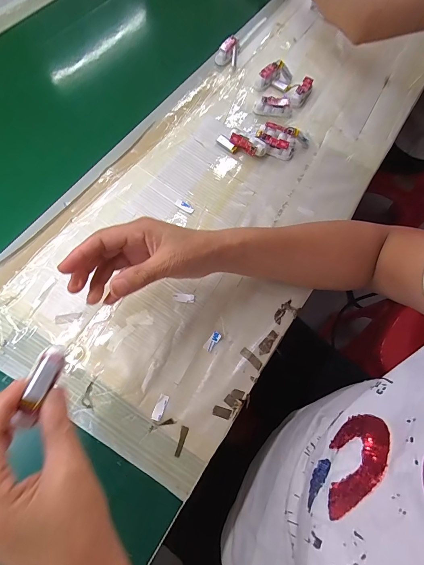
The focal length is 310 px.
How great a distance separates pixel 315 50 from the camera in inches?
23.32

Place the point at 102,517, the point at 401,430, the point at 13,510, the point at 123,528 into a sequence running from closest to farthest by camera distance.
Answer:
the point at 13,510, the point at 102,517, the point at 401,430, the point at 123,528

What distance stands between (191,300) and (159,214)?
0.426ft

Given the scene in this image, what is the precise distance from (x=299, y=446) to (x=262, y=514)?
0.089m

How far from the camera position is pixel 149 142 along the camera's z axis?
1.501ft

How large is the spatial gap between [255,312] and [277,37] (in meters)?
0.535

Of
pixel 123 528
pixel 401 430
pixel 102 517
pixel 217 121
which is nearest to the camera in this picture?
pixel 102 517

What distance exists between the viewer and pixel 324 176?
47.2cm

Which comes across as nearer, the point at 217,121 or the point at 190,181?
the point at 190,181

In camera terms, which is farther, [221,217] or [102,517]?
[221,217]

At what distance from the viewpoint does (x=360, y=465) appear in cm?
26.3

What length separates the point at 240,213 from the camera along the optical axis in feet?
1.417

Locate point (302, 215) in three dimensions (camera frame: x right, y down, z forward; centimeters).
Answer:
(12.8, -9.5, 44.2)

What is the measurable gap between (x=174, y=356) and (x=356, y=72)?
647mm

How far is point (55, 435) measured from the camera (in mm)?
211

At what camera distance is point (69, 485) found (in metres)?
0.195

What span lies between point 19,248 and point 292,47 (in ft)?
1.983

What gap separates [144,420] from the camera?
33.1 centimetres

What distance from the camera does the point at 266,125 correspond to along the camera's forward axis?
1.529 ft

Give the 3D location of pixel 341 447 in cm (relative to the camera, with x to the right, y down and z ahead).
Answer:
(12.0, 15.3, 28.8)

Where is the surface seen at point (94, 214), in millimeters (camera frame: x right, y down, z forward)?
(-154, -89, 409)

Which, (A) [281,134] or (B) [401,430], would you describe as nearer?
(B) [401,430]

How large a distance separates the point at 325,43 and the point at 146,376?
69.7 centimetres
